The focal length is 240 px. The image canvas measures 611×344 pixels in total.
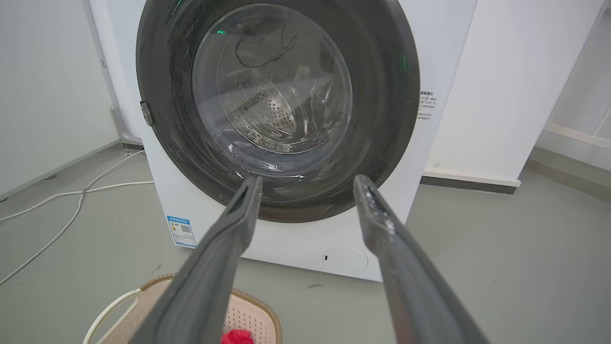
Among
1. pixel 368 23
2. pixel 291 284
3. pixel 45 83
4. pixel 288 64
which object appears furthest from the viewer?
pixel 45 83

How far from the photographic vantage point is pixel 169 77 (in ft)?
1.40

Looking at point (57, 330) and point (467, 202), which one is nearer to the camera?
point (57, 330)

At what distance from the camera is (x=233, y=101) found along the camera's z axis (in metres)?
0.48

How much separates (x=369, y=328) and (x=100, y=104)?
148.6 cm

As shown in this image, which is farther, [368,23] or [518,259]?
[518,259]

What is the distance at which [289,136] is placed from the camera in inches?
20.02

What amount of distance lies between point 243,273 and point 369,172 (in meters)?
0.48

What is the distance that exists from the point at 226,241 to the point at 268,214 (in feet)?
1.45

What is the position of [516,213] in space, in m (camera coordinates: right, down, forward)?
(0.886, 0.186, 0.940)

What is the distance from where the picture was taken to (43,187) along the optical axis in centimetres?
99.8

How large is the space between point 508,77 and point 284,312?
108.7cm

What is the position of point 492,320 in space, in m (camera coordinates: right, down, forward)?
(0.484, 0.388, 0.570)

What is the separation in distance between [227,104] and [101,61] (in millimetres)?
1102

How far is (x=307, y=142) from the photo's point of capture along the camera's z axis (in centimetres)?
49.5

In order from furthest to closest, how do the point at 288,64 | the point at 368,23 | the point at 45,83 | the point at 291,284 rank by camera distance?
the point at 45,83
the point at 291,284
the point at 288,64
the point at 368,23

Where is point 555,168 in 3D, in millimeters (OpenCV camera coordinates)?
(1363, 0, 1199)

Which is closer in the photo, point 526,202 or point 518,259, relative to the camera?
point 518,259

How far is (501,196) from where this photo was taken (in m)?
1.05

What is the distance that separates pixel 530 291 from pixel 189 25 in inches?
41.83

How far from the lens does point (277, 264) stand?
70.4 centimetres

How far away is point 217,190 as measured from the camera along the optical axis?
51.5 centimetres

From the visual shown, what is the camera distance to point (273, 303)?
1.981 feet
